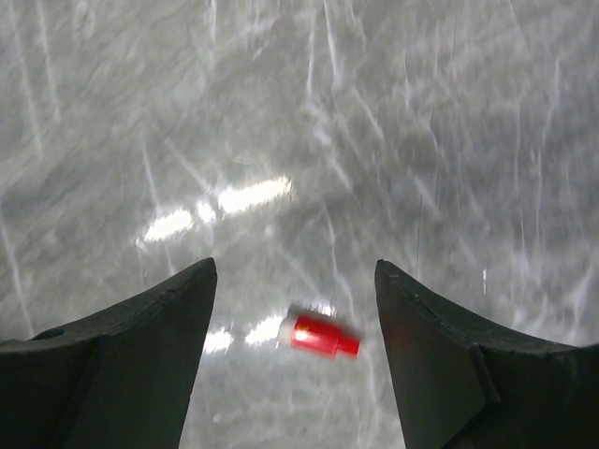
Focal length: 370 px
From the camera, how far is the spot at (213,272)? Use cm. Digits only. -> 14.7
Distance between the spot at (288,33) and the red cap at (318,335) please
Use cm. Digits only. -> 14.3
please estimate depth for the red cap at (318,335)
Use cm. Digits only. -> 18.5
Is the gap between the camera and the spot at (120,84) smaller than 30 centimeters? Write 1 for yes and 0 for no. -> 1
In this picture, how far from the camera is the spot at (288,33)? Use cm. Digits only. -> 16.0
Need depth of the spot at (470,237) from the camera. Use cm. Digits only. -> 16.4
